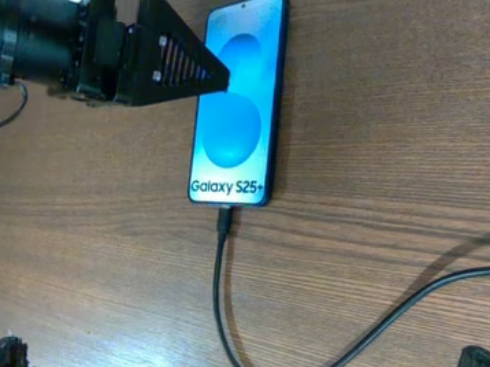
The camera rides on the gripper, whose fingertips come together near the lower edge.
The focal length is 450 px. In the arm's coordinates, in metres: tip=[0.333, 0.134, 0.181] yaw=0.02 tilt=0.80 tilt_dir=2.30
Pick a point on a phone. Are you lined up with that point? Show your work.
Phone: pixel (238, 112)
Spot straight below the gripper: (434, 305)
Gap right in the image ≈ -0.128 m
Gap up in the image ≈ 0.137 m
Image right, in the arm's axes = (cos(yaw), sin(yaw)) = (cos(0.02), sin(0.02)) = (1.000, 0.020)
Image up, in the arm's axes = (-sin(yaw), cos(yaw)) = (-0.020, 1.000)
Move = gap right × image right + gap up × image up = -0.128 × (1.000, 0.020) + 0.137 × (-0.020, 1.000) = (-0.131, 0.134) m
New position = tip + move = (0.333, 0.134) + (-0.131, 0.134) = (0.202, 0.268) m
Length of the move = √((-0.131)² + 0.134²) = 0.187 m
Lined up (within 0.02 m)? 0.187 ≥ 0.02, so no
